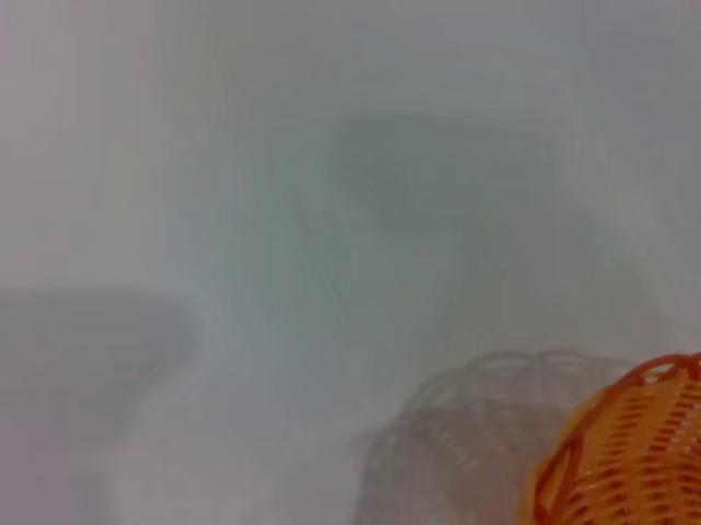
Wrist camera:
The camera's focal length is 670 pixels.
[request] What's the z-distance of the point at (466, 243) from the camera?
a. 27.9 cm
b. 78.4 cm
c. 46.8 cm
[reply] a
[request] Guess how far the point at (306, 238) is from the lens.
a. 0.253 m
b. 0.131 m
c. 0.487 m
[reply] a
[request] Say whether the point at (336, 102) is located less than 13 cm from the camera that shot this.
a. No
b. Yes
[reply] a
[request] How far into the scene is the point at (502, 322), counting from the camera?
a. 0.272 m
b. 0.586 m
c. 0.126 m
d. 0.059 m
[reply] a
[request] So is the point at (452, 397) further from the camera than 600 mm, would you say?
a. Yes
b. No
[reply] b
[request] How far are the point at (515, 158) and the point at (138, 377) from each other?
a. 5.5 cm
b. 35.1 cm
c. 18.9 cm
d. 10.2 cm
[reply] c
